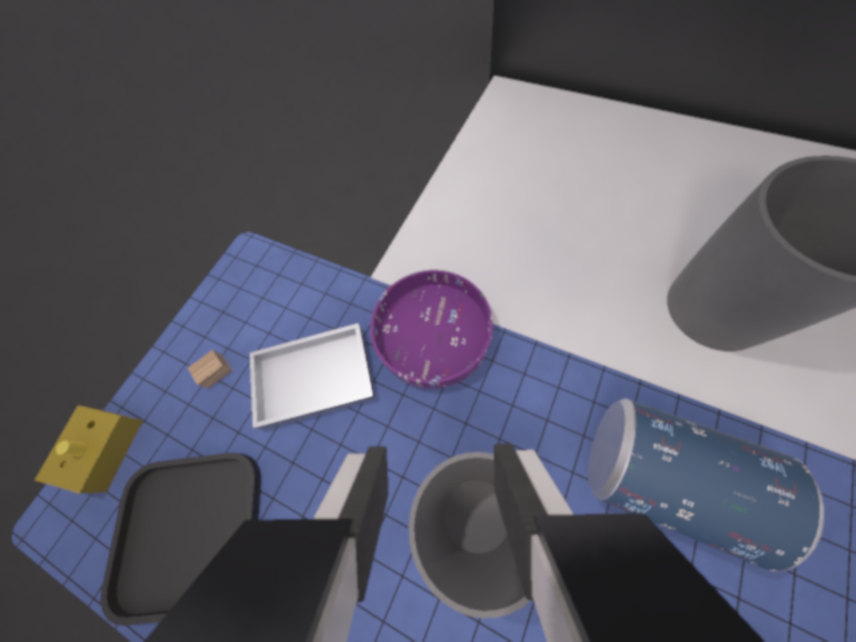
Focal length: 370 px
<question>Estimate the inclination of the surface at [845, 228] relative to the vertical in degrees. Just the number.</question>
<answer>2</answer>
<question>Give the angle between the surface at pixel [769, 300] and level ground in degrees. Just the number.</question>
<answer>88</answer>
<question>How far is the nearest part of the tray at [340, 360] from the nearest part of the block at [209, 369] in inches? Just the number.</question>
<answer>1.0</answer>
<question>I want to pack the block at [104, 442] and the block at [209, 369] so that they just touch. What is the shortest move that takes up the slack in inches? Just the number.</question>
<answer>2.5</answer>
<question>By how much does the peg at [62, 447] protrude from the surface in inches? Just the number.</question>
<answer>0.6</answer>
